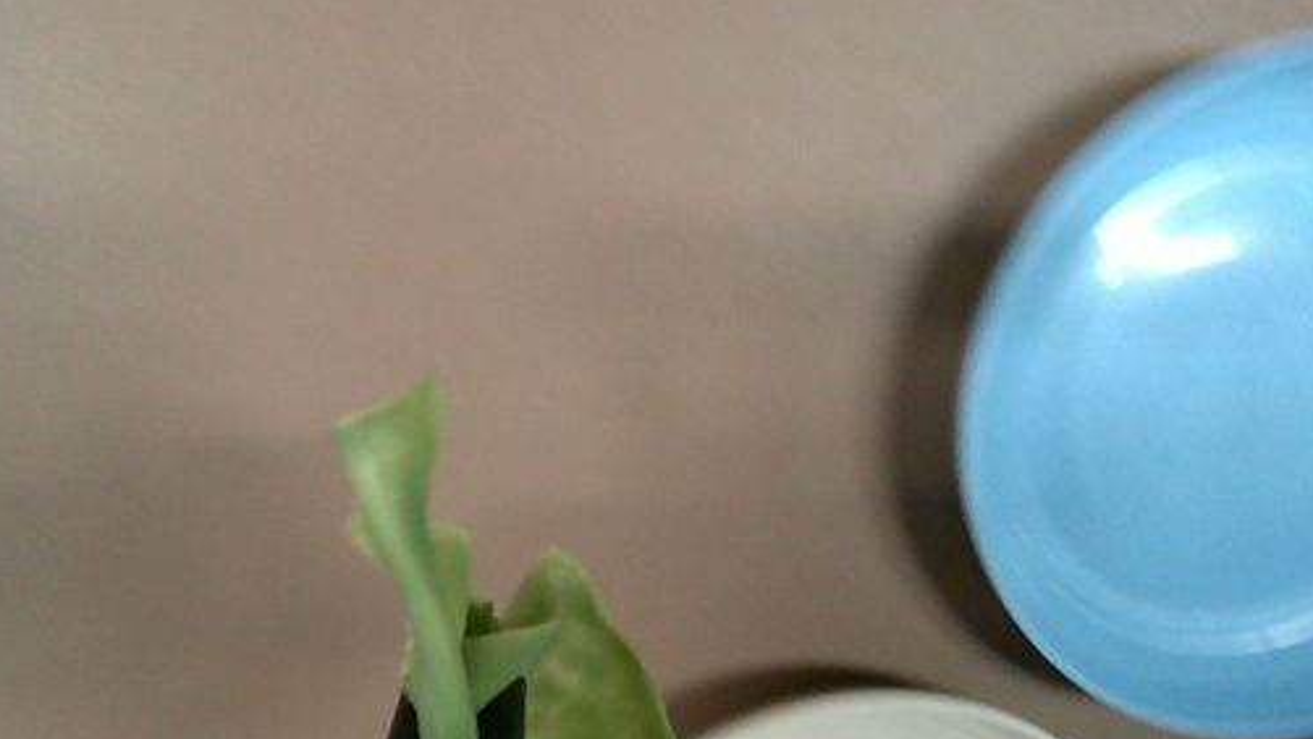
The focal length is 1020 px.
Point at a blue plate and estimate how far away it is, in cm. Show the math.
Pixel: (1157, 428)
Edge pixels: (1158, 87), (1158, 724)
Span in pixels = 724 - 87 = 637 px
Physical span: about 17.9 cm
Distance = focal length * physical span / span in pixels = 1020 * 17.9 / 637 = 28.7 cm
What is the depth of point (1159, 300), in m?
0.287
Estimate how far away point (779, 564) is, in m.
0.303
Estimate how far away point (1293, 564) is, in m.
0.305
